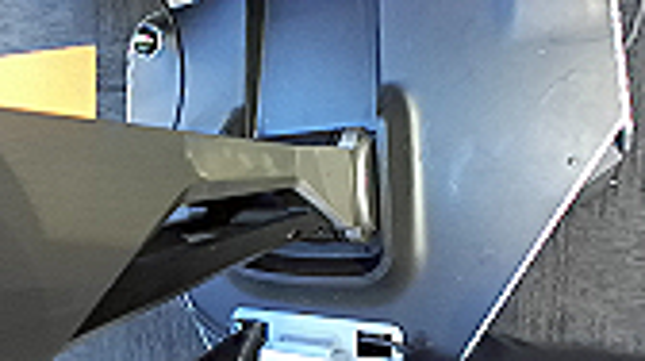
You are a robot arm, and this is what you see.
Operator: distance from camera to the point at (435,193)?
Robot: approx. 0.380 metres
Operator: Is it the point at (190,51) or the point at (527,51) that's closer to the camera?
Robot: the point at (527,51)
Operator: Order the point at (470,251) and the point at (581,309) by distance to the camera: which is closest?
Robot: the point at (470,251)
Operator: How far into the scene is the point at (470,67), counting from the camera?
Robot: approx. 0.371 metres
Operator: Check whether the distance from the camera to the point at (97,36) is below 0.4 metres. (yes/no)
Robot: no
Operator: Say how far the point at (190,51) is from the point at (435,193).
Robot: approx. 0.421 metres
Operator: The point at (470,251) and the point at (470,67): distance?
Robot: approx. 0.204 metres
